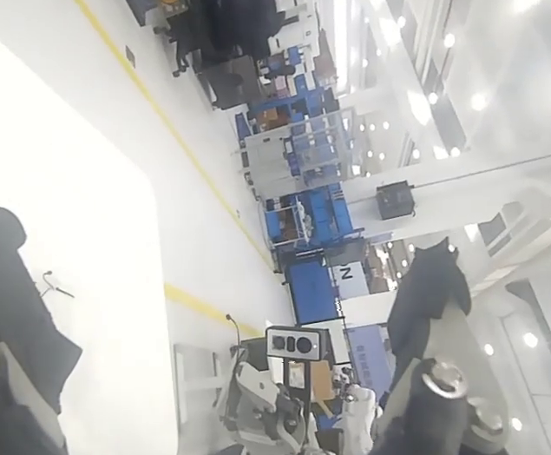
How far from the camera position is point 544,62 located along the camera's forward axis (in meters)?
5.219

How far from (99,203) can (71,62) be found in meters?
1.628

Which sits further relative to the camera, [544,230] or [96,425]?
[544,230]

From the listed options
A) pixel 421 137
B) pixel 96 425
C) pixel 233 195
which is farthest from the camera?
pixel 421 137

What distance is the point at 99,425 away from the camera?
1.614 feet

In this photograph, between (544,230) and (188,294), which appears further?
(544,230)

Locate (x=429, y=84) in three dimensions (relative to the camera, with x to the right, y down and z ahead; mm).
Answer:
(2296, -2211, 6489)

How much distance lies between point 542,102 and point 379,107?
2.025 metres

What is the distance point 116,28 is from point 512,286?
645.1 centimetres

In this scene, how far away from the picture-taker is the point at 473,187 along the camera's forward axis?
627.8 centimetres

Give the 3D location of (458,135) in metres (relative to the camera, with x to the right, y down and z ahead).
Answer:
(2.812, -1.441, 6.668)

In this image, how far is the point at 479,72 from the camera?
20.386 feet

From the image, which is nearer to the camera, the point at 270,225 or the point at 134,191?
the point at 134,191

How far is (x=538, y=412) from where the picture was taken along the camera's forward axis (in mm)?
5770

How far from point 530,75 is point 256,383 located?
252.29 inches

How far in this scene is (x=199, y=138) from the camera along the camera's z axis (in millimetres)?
3785

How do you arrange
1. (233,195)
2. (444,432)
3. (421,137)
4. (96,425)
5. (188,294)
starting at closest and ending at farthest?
(444,432)
(96,425)
(188,294)
(233,195)
(421,137)

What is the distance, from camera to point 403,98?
635.1 centimetres

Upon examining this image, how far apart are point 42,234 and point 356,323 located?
6592 millimetres

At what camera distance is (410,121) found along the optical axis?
650.8 cm

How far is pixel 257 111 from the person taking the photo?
6.348m

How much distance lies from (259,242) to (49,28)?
4.223m

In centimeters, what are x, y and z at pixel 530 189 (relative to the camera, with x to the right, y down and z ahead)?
(326.6, -48.1, 562.8)
